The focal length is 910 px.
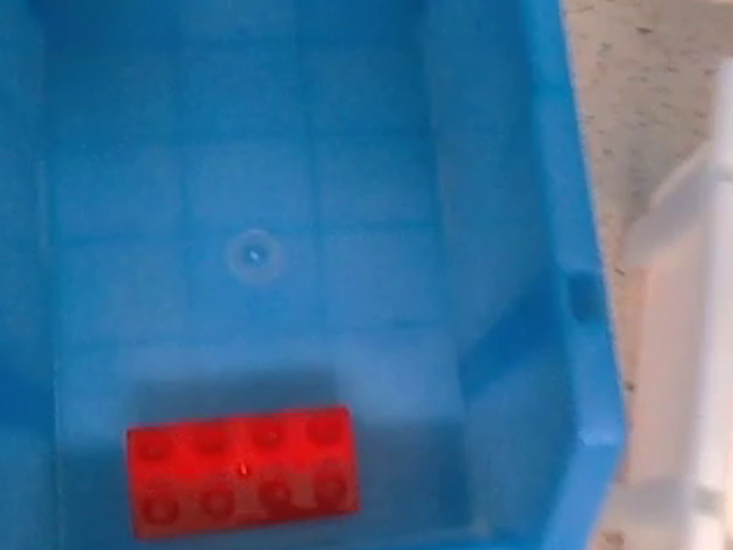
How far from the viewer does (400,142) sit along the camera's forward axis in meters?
0.313

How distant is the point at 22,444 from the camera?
9.72 inches

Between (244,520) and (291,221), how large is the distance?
9.9 centimetres

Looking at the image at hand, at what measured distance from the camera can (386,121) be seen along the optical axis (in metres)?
0.315

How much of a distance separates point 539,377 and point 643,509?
0.073 metres

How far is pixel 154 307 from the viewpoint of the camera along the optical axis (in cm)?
29.3

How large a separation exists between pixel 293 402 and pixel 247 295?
0.038 metres

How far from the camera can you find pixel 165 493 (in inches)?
10.12

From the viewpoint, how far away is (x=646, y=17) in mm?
341

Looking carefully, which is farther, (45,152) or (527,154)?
(45,152)

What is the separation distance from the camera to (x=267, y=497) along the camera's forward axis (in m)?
0.258

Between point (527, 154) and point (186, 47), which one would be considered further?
point (186, 47)

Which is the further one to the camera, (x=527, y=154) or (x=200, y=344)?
(x=200, y=344)

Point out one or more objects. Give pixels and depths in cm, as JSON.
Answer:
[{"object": "white bin", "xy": [662, 386], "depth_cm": 26.4}]

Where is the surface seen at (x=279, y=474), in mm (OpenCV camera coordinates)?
(-25, 57, 260)

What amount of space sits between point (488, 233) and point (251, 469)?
95 millimetres

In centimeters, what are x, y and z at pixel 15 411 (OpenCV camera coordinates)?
(-9.1, 3.6, 24.6)

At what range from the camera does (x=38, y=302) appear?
0.908 ft
